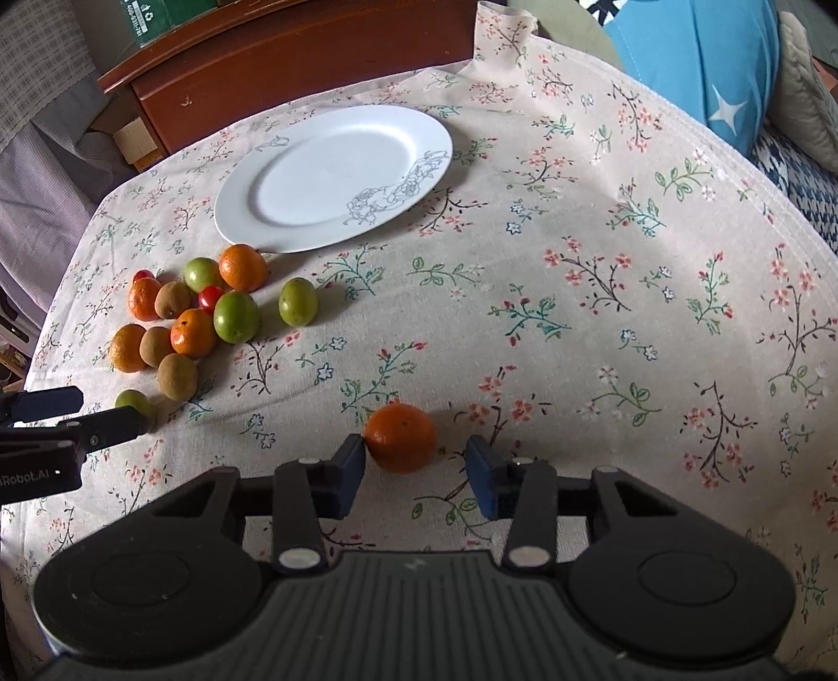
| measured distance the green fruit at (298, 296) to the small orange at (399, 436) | 0.11 metres |
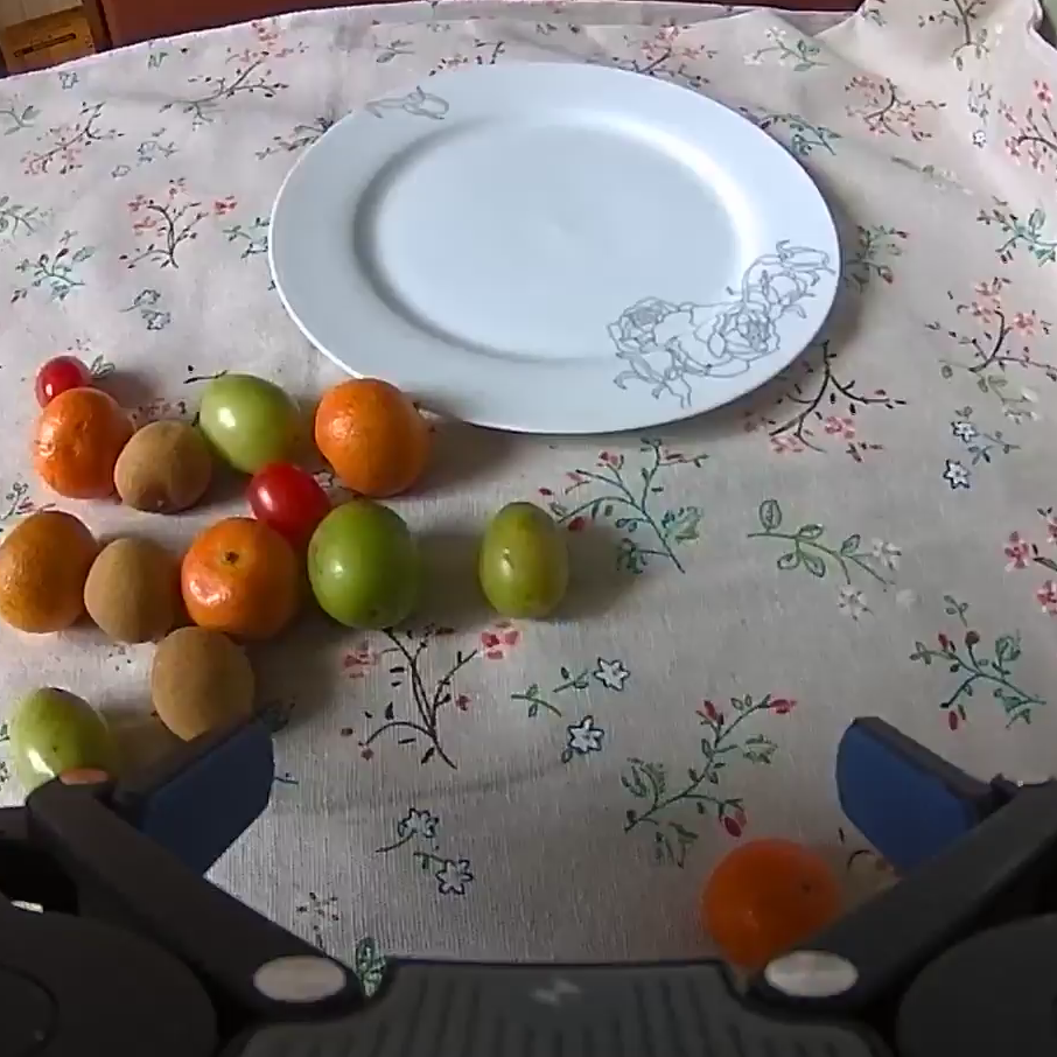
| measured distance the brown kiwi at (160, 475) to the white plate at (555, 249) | 0.16 metres |
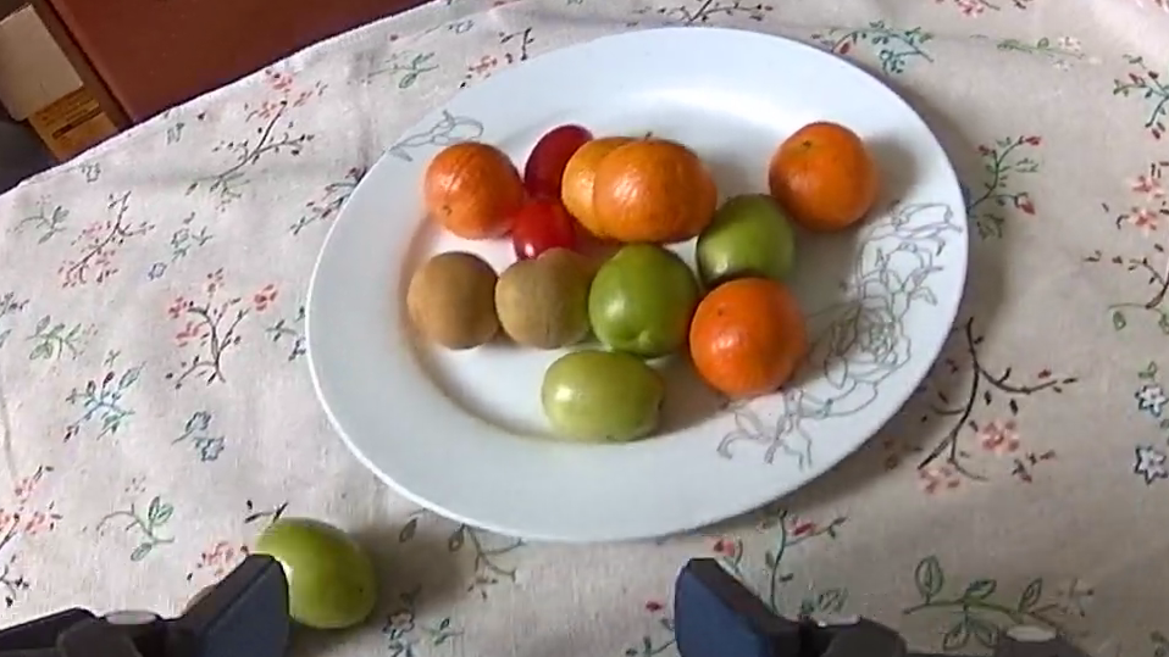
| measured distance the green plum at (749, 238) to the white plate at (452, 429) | 0.10 metres |
